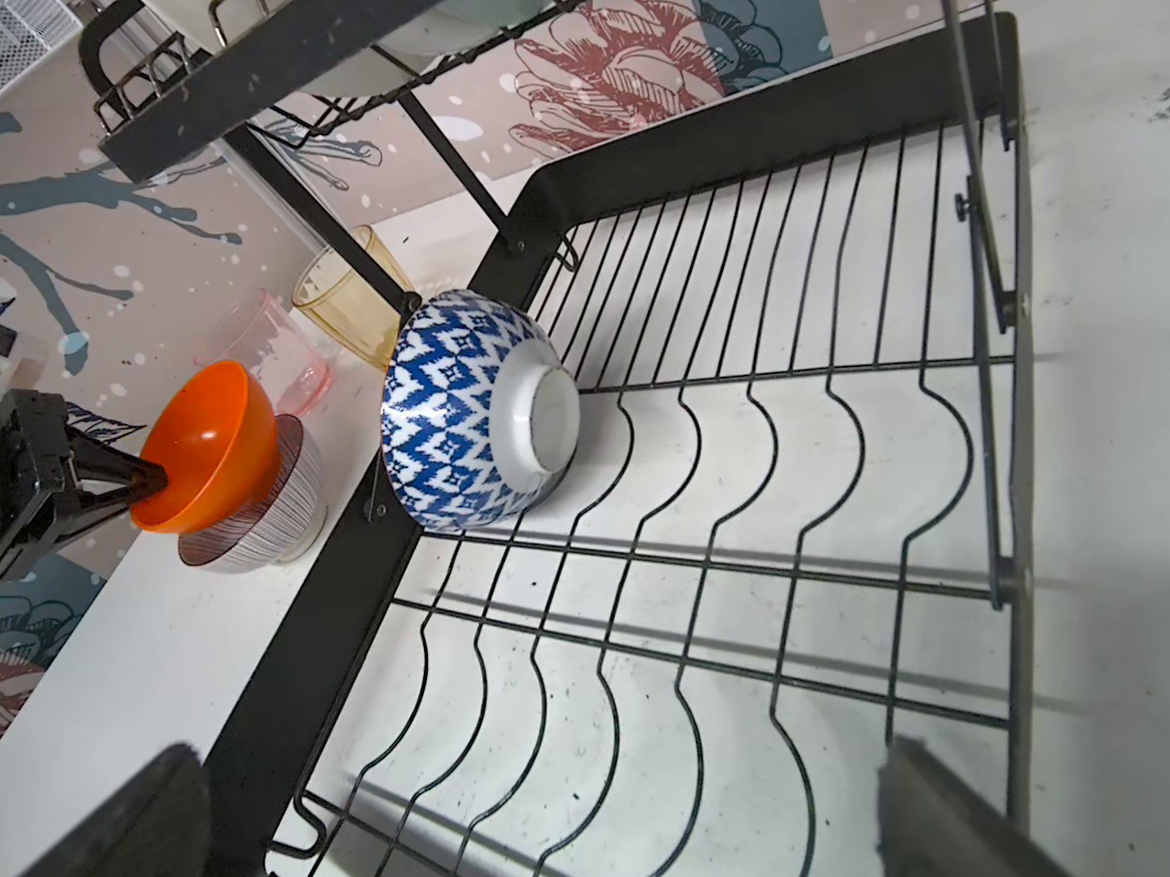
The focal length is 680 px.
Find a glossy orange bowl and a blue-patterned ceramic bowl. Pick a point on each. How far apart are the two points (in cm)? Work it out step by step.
Glossy orange bowl: pixel (186, 441), depth ≈ 47.9 cm
Blue-patterned ceramic bowl: pixel (480, 391), depth ≈ 29.6 cm
Gap in the image plane ≈ 22.7 cm
Depth gap = 47.9 - 29.6 = 18.3 cm
Total distance = √(gap in the image plane² + depth gap²) = √(22.7² + 18.3²) = 29.2 cm
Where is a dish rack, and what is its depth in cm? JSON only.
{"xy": [547, 755], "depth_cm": 26.3}
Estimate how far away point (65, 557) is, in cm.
66.9
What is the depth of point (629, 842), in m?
0.23
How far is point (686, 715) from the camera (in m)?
0.24
